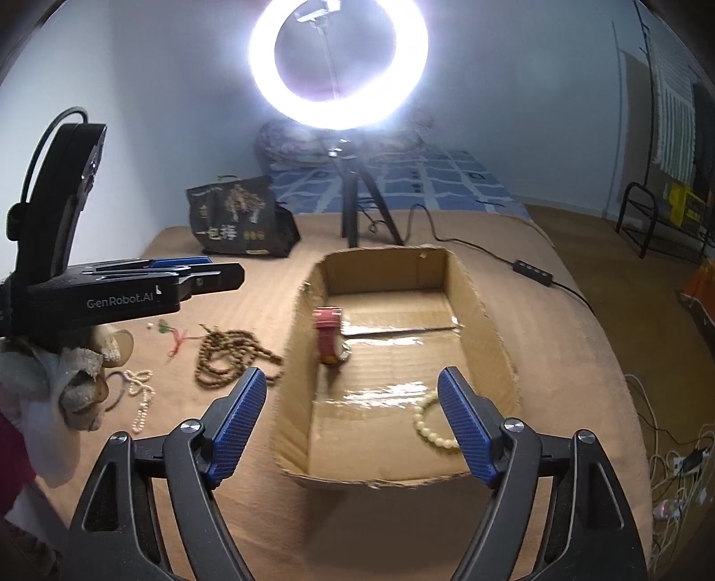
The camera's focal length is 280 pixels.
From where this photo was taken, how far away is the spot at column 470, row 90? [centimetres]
Roughly 110.7 centimetres

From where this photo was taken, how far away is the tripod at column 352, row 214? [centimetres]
Roughly 39.6 centimetres

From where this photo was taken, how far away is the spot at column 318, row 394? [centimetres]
Roughly 25.1 centimetres

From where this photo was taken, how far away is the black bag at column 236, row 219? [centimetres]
Roughly 46.8 centimetres

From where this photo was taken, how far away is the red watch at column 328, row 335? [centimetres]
Roughly 24.7 centimetres

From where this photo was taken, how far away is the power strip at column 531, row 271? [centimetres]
Roughly 35.5 centimetres

